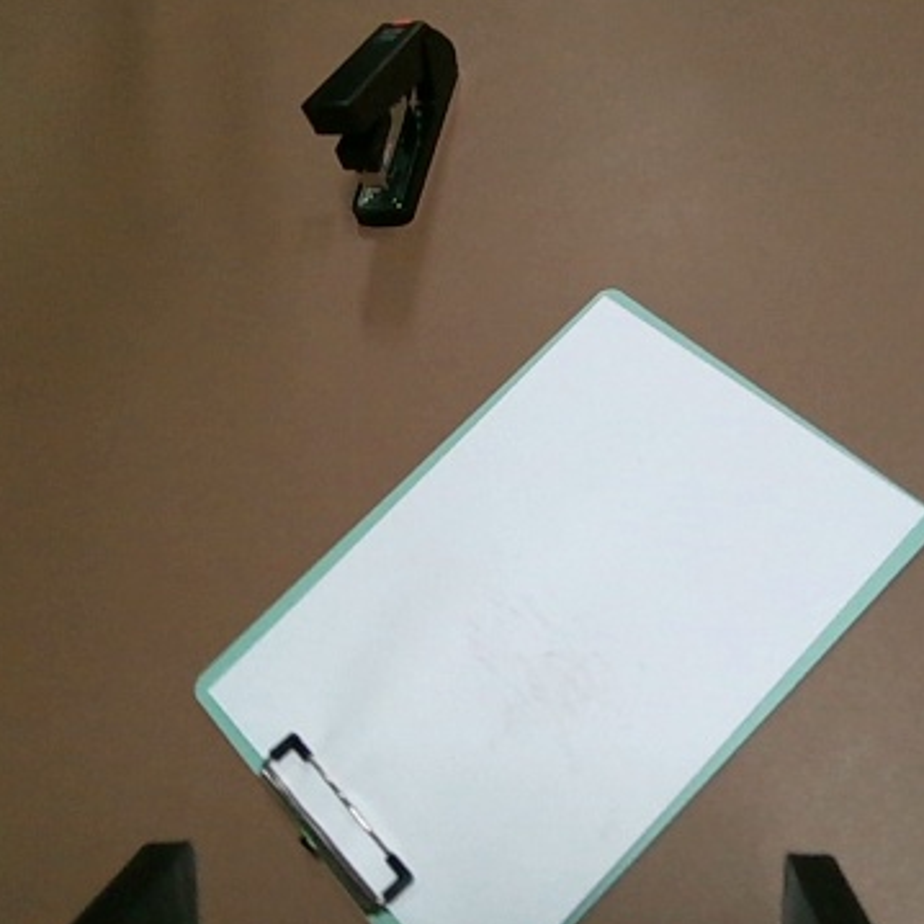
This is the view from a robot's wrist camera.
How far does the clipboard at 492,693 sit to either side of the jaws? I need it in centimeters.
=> 2.0 to the left
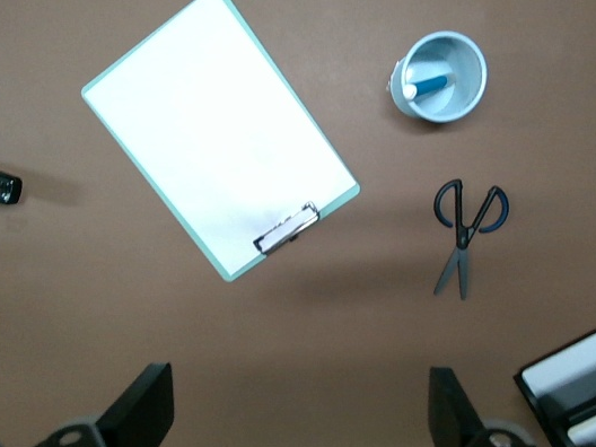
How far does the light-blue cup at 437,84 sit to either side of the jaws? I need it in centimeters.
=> 13.6 to the right
